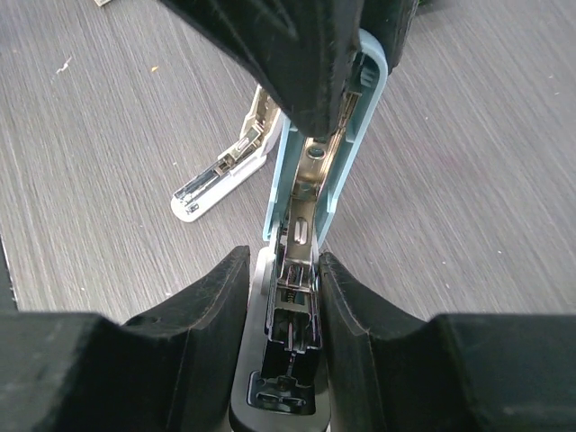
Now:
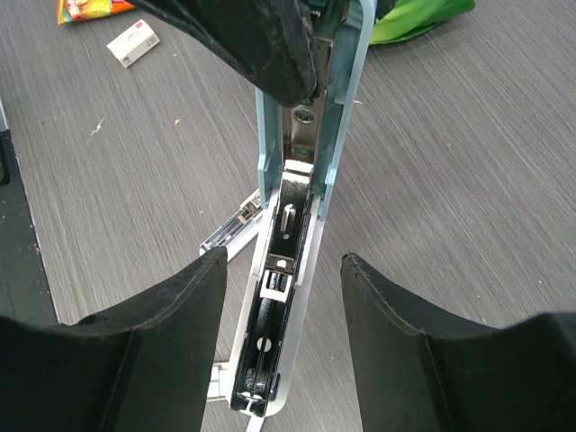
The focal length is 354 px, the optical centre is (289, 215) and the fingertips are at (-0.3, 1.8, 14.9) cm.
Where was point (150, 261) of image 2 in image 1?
[117, 210]
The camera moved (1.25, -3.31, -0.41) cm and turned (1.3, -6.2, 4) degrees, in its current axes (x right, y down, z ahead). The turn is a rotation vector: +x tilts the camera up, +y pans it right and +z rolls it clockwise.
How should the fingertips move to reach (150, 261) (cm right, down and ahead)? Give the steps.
Same point in image 1: (117, 210)
Lens distortion: small
With the camera's turn undone = (117, 210) rotated by (-1.3, 6.2, -4) degrees = (162, 228)
Shift in y = 228 - 261 = -33 px
Pixels from centre = 228 - 215 = 13 px
Depth = (focal length * move down - pixels from centre * move ahead) / shift = (354 * (-3.31) - 13 * (-0.41)) / (-33) = (-1171.74 - (-5.33)) / (-33) = -1166.41 / (-33) = 35.3 cm
Right of the camera = (x - centre x) * depth / focal length = (150 - 289) * 35.3 / 354 = -13.9 cm
Down from the camera = (y - centre y) * depth / focal length = (261 - 215) * 35.3 / 354 = 4.6 cm
Offset = (right, down, depth) - fingertips = (-13.9, 4.6, 35.3) - (-0.3, 1.8, 14.9) = (-13.6, 2.8, 20.4) cm
Would the fingertips close on that exact spot? no
